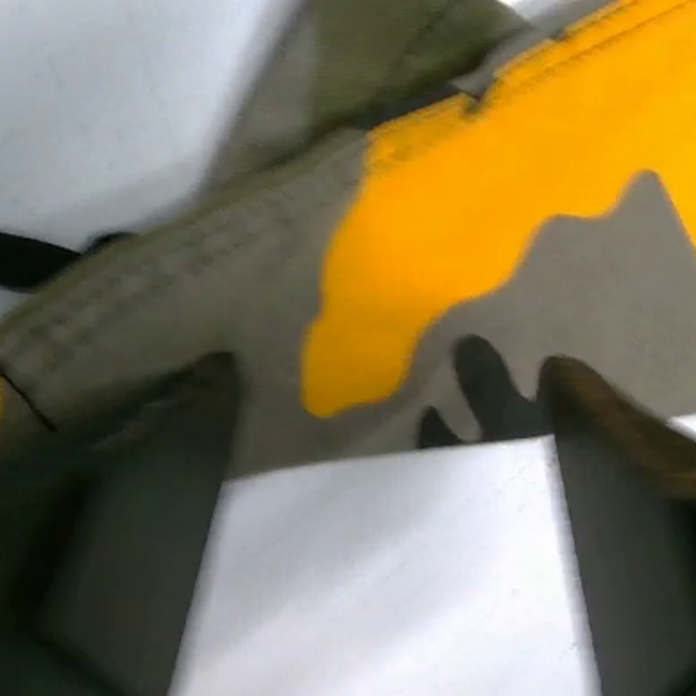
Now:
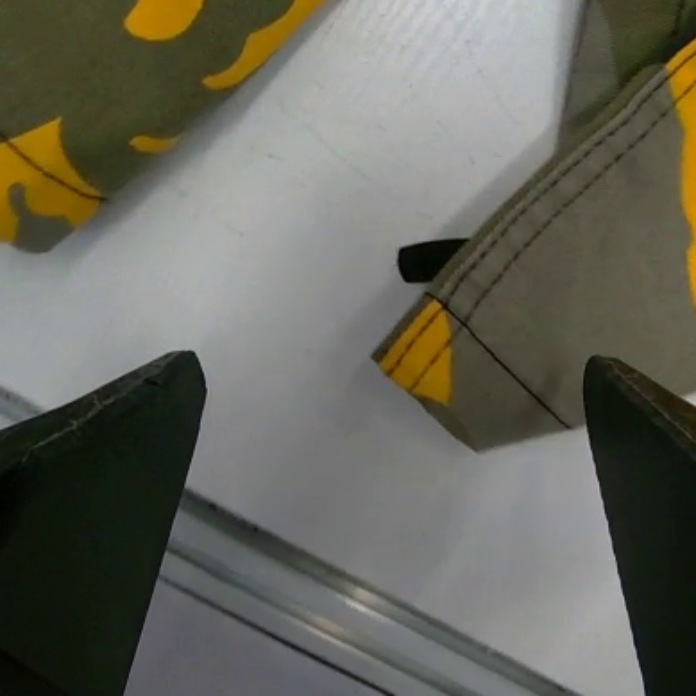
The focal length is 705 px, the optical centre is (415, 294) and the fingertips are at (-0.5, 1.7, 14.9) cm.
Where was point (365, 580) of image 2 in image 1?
out of view
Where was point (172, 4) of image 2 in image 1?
out of view
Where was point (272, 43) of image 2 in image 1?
out of view
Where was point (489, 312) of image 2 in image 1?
[64, 381]
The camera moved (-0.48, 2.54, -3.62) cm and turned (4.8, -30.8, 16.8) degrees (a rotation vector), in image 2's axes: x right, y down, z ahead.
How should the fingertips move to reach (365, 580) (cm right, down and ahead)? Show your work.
Match in image 1: out of view, so can't triangulate
Depth by eye ≈ 20.4 cm
Right of the camera = (x - centre x) · depth / focal length = (365 - 415) · 20.4 / 705 = -1.4 cm
Down from the camera = (y - centre y) · depth / focal length = (580 - 294) · 20.4 / 705 = 8.3 cm
Offset = (right, down, depth) - fingertips = (-1.4, 8.3, 20.4) - (-0.5, 1.7, 14.9) = (-0.9, 6.6, 5.5) cm
Is that point where the fingertips would close? no
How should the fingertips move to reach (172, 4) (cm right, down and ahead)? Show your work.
Match in image 1: out of view, so can't triangulate
Depth by eye ≈ 14.4 cm
Right of the camera = (x - centre x) · depth / focal length = (172 - 415) · 14.4 / 705 = -5.0 cm
Down from the camera = (y - centre y) · depth / focal length = (4 - 294) · 14.4 / 705 = -5.9 cm
Offset = (right, down, depth) - fingertips = (-5.0, -5.9, 14.4) - (-0.5, 1.7, 14.9) = (-4.5, -7.6, -0.5) cm
Is that point where the fingertips would close? no
